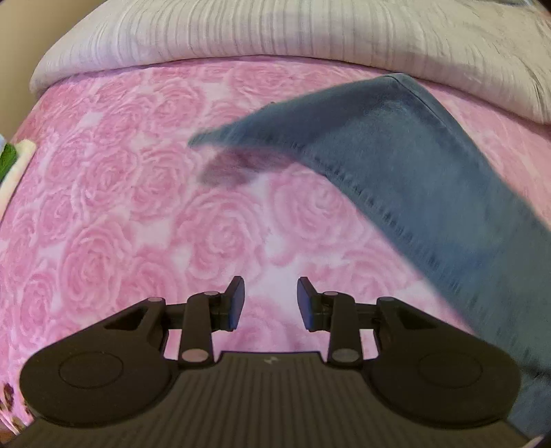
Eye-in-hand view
Along the camera's viewing axis, the spot at pixel (247, 4) is 12.2 inches out.
Along the camera's viewing axis, the spot at pixel (198, 32) is 12.8 inches out.
Along the camera's viewing axis, the spot at pixel (311, 41) is 13.4 inches out.
Along the camera's viewing axis, the spot at pixel (246, 412) is 1.7 inches out.
Along the camera's viewing axis, the spot at pixel (385, 284) is 8.9 inches out.
Along the camera's viewing axis, the spot at pixel (178, 59) is 14.9 inches out.
